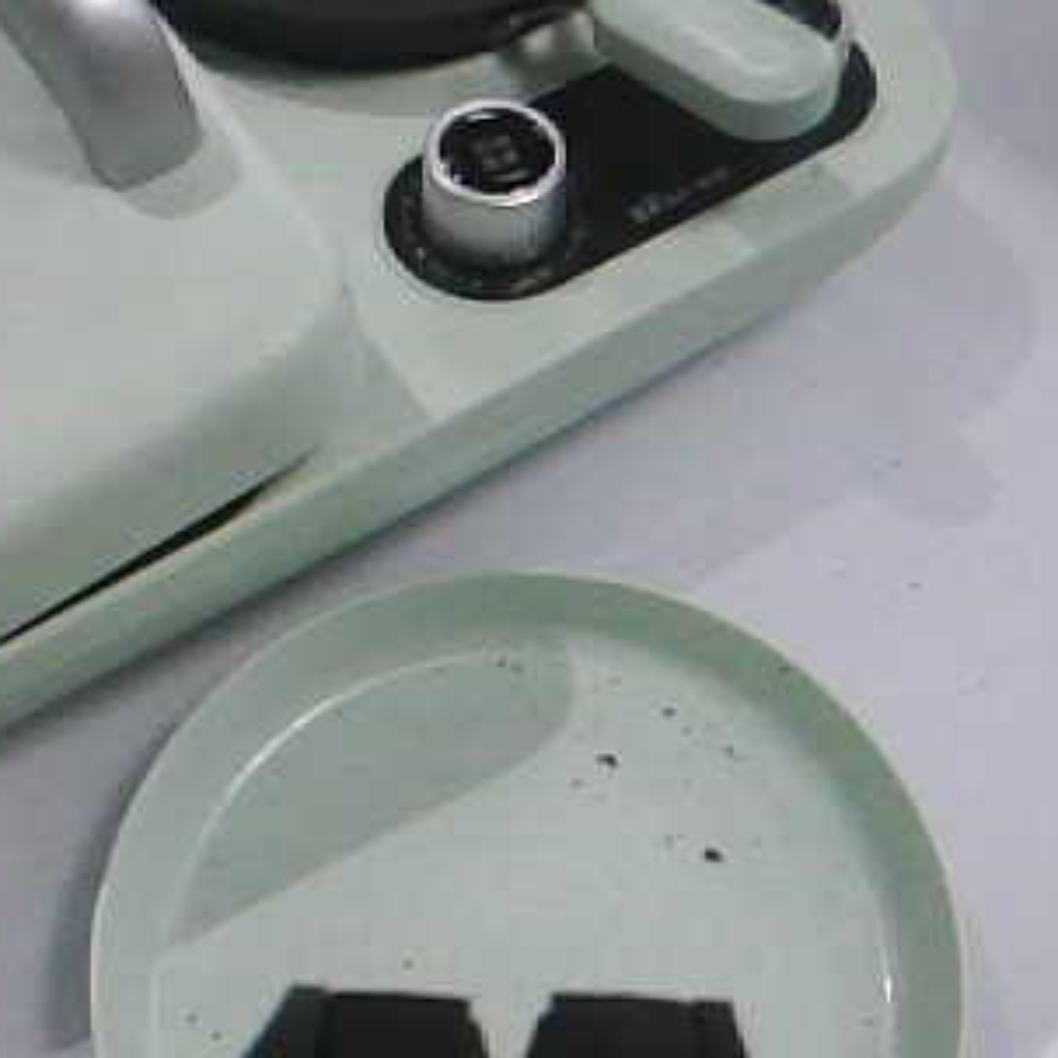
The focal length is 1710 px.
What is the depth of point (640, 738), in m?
0.403
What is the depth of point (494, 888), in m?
0.386
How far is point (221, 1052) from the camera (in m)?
0.365
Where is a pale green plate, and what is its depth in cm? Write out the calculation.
Position in the image: (546, 846)
Edges: (114, 844), (957, 940)
Apparent span = sqrt((957 - 114)**2 + (940 - 844)**2) = 848 px
Actual span ~ 18.4 cm
Depth = focal length * actual span / apparent span = 1710 * 18.4 / 848 = 37.1 cm
